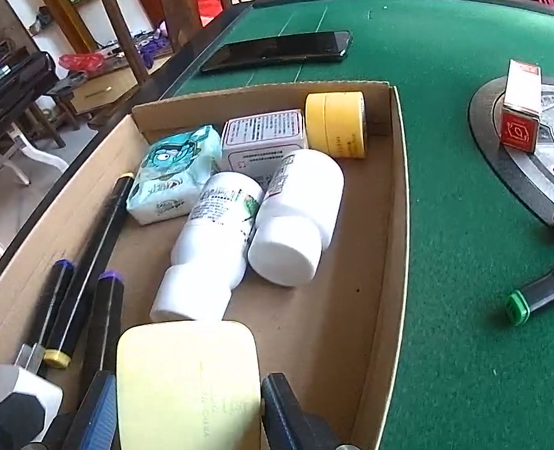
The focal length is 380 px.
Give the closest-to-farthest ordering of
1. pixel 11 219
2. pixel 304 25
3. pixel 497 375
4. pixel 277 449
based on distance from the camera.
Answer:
pixel 277 449 < pixel 497 375 < pixel 304 25 < pixel 11 219

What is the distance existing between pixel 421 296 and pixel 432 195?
2.62 inches

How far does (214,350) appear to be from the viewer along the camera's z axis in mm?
105

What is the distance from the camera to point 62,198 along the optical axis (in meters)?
0.222

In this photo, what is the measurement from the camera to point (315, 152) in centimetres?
18.2

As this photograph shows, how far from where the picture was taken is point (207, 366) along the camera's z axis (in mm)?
103

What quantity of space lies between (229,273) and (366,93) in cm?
14.7

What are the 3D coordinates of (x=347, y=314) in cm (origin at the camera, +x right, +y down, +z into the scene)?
(3.1, 3.7, 15.7)

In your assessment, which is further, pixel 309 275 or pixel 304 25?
pixel 304 25

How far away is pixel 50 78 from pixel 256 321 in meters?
1.785

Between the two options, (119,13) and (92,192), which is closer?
(92,192)

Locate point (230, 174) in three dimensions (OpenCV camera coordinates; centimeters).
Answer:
(-2.2, -2.5, 18.3)

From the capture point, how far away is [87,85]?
2219 millimetres

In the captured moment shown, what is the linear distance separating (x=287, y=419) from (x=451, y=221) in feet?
0.474

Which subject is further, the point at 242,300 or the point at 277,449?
the point at 242,300

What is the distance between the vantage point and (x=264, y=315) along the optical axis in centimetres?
16.3

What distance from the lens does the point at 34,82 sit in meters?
1.350

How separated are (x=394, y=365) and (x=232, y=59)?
36.8cm

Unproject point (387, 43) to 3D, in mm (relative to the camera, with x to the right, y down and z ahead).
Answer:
(125, -193, 360)

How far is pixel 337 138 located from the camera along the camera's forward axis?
0.209 meters

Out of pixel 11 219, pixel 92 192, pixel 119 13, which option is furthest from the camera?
pixel 11 219

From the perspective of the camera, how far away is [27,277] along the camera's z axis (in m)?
0.192

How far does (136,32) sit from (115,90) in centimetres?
53.9
